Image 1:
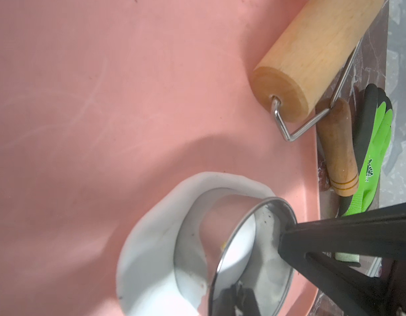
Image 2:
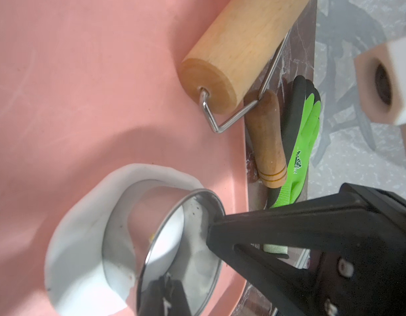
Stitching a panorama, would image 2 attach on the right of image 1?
yes

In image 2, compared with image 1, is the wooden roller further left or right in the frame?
left

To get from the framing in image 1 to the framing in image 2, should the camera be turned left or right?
right

